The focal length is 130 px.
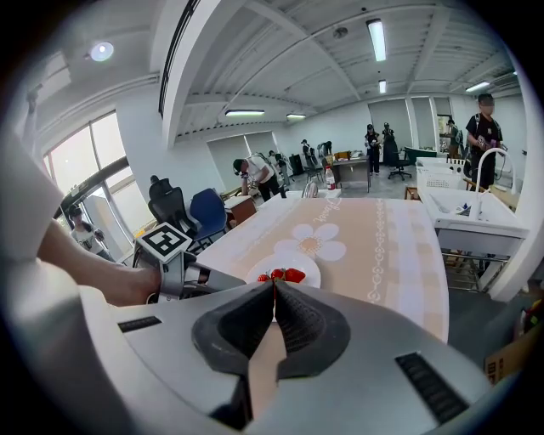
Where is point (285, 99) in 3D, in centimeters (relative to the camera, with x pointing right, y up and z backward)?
(32.1, 357.9, -303.6)

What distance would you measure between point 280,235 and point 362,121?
17.701ft

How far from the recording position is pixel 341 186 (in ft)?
10.03

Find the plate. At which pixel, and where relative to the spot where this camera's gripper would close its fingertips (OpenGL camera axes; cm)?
(305, 274), offset (6.7, -5.5, -12.6)

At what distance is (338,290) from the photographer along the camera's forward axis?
18.4 centimetres

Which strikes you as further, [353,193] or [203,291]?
[353,193]

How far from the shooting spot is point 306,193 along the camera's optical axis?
103.7cm

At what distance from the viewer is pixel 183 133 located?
2829 millimetres

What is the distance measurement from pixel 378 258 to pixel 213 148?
15.263 feet

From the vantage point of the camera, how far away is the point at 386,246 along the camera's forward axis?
21.1 centimetres

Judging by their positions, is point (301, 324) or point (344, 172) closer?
point (301, 324)

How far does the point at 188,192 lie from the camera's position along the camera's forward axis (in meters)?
3.31

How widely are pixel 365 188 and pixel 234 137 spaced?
430.7 cm

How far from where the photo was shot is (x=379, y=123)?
3.01 metres

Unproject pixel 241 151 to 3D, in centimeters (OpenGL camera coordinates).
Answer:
(-115.9, 238.4, -418.2)

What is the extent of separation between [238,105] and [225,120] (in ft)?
2.95

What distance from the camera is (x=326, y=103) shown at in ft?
11.17

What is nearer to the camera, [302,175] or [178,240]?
[178,240]
